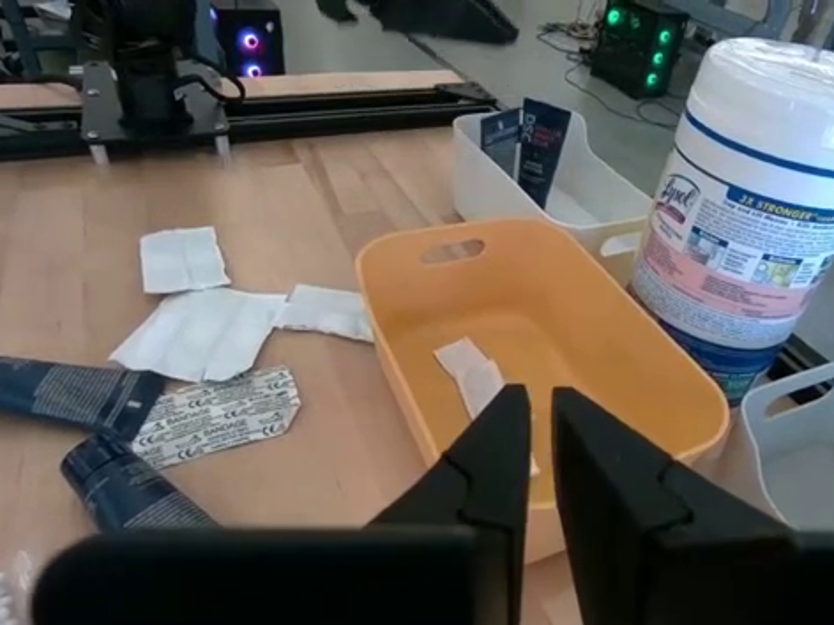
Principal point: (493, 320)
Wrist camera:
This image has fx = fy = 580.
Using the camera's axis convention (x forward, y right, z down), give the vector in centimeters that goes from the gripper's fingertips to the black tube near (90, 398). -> (20.7, -23.3, 2.9)
